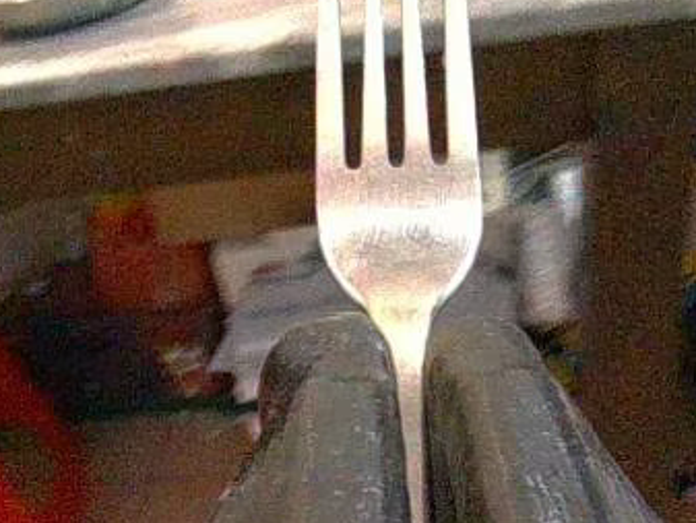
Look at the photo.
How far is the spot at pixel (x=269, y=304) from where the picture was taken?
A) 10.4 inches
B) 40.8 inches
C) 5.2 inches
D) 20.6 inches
B)

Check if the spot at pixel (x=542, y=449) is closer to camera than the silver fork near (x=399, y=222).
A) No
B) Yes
B)

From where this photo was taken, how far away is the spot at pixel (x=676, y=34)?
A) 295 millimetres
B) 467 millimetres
B)

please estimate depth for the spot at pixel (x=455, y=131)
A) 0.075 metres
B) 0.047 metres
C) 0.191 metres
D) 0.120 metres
D)

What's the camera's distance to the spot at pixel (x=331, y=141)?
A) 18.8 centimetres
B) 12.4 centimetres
B)

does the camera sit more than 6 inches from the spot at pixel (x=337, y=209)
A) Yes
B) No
B)

